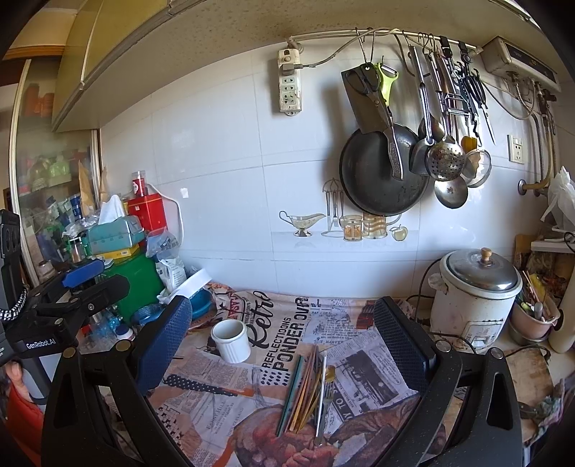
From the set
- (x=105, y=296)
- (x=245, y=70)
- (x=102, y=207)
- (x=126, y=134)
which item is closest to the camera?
(x=105, y=296)

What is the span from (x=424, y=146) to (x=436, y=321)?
1.433 ft

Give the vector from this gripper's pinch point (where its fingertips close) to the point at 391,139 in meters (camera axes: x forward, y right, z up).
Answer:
(0.273, 0.236, 0.247)

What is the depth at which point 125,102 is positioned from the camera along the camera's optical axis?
611 millimetres

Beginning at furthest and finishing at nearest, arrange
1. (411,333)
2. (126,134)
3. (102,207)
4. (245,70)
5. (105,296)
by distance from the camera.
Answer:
(126,134) → (102,207) → (245,70) → (105,296) → (411,333)

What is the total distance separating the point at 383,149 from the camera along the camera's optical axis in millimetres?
432

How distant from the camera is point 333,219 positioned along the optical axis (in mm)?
605

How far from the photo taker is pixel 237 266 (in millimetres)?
749

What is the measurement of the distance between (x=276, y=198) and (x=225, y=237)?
223 millimetres

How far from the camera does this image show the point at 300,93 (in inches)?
19.49

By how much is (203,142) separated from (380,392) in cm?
83.7

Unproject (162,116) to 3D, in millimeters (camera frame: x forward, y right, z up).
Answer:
(644, -434, 441)

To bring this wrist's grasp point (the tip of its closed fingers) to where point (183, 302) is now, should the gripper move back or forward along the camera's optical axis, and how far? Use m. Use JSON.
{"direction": "back", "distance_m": 0.028}

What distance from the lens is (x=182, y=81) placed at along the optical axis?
0.581 metres

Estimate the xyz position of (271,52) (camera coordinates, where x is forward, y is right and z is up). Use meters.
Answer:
(0.483, -0.028, 0.541)

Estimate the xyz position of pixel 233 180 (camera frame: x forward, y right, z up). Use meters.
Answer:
(0.650, -0.143, 0.173)

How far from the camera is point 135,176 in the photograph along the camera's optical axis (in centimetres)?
68.5

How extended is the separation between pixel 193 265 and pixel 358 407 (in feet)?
2.383

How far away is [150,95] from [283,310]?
3.156 feet

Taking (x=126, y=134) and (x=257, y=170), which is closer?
(x=257, y=170)

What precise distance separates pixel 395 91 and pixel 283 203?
17.97 inches

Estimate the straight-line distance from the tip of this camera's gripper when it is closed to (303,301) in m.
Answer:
0.570

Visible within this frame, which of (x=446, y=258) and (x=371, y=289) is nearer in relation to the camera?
(x=446, y=258)

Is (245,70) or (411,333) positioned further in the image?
(245,70)

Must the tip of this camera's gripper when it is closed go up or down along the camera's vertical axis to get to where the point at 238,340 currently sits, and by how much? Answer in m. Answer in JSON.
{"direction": "down", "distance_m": 0.208}

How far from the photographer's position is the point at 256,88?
1.756ft

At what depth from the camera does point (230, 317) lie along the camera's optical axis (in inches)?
27.59
